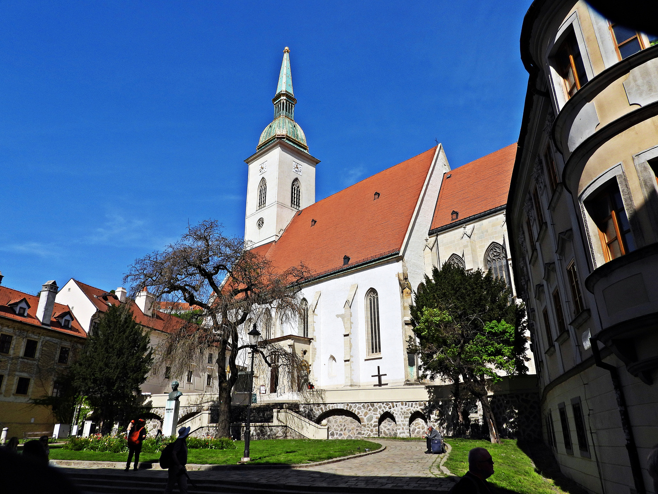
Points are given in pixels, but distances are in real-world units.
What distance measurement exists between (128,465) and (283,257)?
2865 centimetres

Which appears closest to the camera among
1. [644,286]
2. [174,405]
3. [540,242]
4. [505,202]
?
[644,286]

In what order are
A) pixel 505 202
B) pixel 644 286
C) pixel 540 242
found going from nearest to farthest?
pixel 644 286 → pixel 540 242 → pixel 505 202

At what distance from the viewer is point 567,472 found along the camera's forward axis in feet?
34.9

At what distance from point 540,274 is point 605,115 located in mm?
6953

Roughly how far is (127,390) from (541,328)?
25142mm

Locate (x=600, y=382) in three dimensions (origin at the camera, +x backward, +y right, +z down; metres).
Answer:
(-7.44, 4.36, 2.17)

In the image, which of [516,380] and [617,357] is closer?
[617,357]

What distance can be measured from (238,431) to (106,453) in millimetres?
9057

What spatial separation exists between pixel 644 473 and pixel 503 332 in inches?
572

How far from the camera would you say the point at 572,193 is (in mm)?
7809

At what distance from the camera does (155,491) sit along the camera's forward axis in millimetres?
9977

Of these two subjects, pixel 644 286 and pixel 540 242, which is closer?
pixel 644 286

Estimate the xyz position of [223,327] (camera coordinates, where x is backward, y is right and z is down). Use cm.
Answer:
(-2011, -458, 347)

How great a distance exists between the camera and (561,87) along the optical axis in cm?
831

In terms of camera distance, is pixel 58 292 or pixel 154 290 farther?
pixel 58 292

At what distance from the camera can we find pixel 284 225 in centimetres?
4700

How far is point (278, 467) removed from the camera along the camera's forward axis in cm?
1245

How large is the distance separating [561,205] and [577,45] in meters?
3.01

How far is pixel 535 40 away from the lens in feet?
29.3

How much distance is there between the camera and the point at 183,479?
7867 millimetres

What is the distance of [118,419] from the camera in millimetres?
29266

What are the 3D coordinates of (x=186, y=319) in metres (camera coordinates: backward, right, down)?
(-21.33, -6.54, 3.35)
